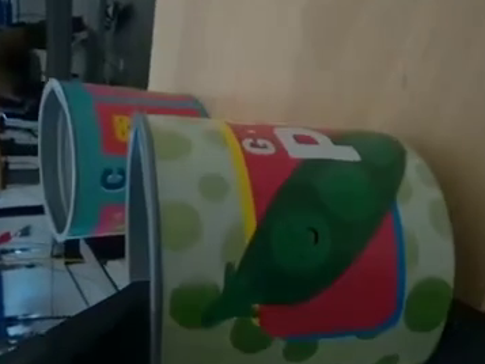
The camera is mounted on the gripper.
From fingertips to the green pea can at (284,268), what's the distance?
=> Approximately 3.6 centimetres.
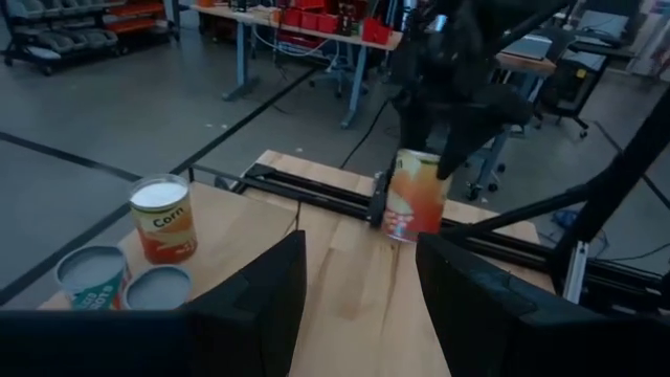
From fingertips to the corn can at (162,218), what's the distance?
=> Approximately 35.7 centimetres.
